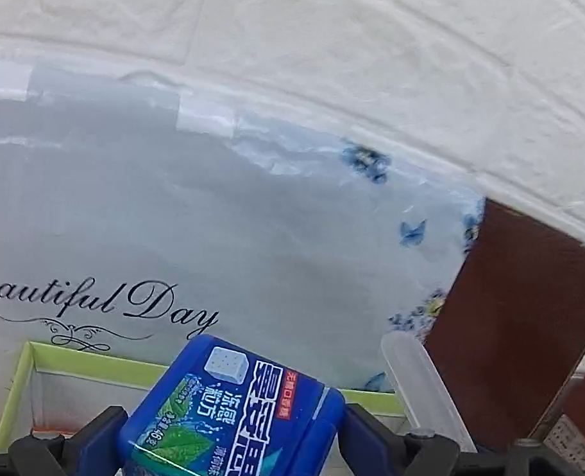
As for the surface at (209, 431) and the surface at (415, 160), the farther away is the surface at (415, 160).
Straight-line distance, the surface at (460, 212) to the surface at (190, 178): 7 inches.
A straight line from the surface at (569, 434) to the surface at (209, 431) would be 19 inches long.
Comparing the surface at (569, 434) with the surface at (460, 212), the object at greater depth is the surface at (569, 434).
